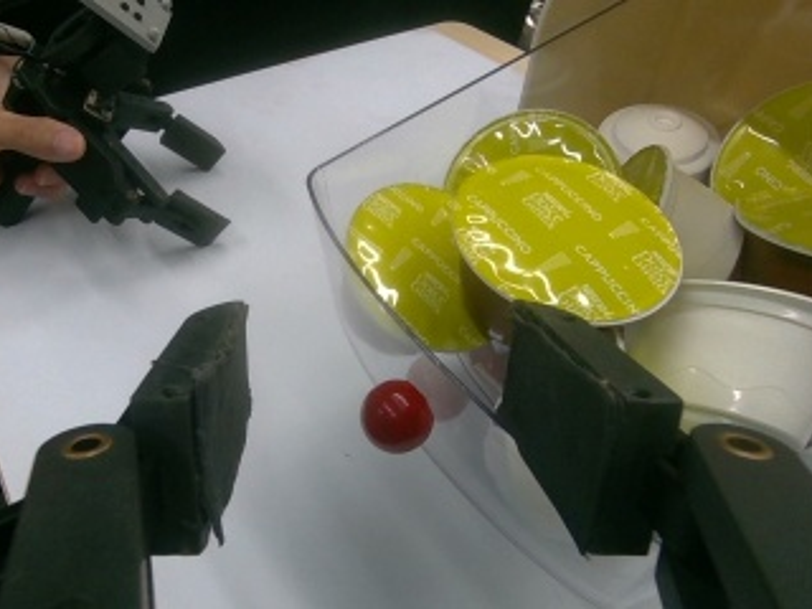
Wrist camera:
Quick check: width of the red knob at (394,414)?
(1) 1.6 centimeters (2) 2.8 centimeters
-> 1
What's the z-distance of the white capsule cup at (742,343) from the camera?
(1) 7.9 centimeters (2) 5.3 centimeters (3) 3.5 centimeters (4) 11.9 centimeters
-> 4
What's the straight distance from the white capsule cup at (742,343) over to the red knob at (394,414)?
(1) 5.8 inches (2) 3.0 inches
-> 2
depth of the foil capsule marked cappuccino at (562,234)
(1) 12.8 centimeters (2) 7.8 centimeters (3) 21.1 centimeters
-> 1
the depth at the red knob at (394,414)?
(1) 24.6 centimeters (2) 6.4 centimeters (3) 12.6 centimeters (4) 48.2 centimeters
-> 3
